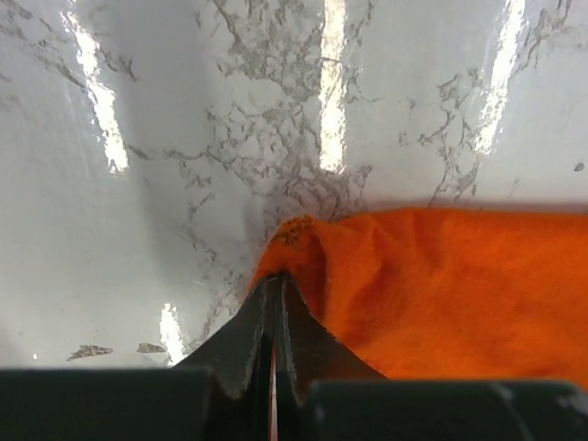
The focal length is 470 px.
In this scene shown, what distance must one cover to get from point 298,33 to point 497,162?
2.97 inches

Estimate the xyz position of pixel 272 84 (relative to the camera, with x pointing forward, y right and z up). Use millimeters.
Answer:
(118, -5, 34)

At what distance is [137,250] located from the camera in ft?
0.452

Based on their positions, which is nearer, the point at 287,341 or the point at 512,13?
the point at 287,341

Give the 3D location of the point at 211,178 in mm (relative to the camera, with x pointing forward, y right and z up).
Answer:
(129, -23, 11)

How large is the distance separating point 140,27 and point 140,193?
4.3cm

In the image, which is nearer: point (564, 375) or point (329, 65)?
point (329, 65)

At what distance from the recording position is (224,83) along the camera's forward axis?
0.115 m

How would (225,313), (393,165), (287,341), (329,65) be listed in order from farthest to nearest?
(225,313) > (393,165) > (329,65) > (287,341)

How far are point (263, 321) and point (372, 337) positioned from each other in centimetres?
7.4

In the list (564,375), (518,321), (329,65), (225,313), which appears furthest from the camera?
(564,375)

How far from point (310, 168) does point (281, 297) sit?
0.122 feet

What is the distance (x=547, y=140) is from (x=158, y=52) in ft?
0.381

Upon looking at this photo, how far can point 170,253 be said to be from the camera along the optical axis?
14.1 centimetres

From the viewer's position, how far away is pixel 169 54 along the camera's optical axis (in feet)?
0.354

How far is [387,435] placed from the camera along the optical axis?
0.031 m

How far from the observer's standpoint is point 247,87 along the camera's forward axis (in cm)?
11.7

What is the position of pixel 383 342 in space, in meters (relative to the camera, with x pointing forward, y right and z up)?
(0.170, 0.032, -0.044)

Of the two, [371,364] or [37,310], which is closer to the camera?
[37,310]

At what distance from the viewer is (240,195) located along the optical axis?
0.134 meters

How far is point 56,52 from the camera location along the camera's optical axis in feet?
0.336

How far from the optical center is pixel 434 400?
0.107ft
